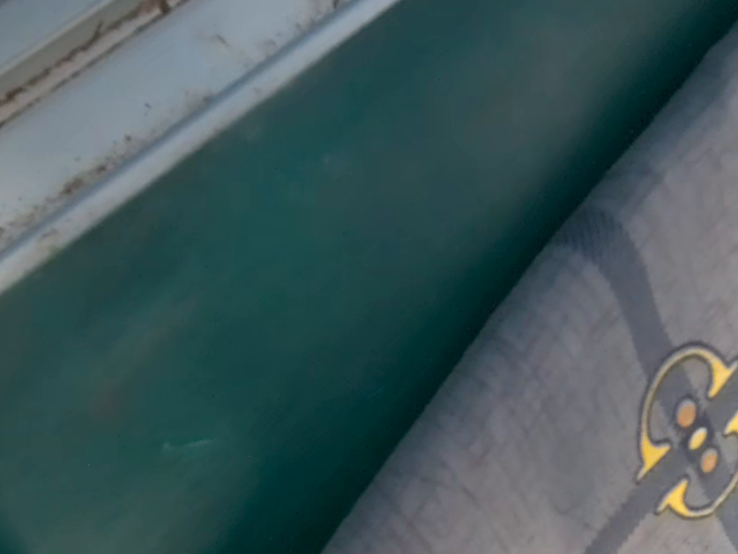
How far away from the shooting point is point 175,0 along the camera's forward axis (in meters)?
0.094

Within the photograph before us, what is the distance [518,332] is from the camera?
10.4 centimetres

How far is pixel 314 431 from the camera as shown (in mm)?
100

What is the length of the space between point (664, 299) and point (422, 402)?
0.050 m

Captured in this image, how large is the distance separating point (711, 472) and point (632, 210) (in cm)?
5.9

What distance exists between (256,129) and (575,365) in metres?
0.066

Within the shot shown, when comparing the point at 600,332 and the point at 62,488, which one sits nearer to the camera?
the point at 62,488

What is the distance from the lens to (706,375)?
120 mm

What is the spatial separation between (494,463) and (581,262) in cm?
3.7

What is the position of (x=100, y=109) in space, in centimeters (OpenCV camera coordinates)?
(-3.8, -2.2, 9.0)

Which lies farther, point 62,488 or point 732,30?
point 732,30

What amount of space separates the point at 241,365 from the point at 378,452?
2.9 centimetres

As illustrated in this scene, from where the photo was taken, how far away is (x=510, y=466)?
101mm

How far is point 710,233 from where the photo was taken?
11.6cm

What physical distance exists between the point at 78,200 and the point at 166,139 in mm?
15

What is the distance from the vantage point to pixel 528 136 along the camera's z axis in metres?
0.113

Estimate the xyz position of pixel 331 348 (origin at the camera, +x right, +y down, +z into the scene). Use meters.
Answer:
(-0.007, 0.012, 0.101)

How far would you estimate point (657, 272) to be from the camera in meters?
0.112

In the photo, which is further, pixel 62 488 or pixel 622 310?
pixel 622 310

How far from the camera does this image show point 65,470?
87 millimetres

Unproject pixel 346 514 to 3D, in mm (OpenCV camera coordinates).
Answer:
(-4, 41, 103)
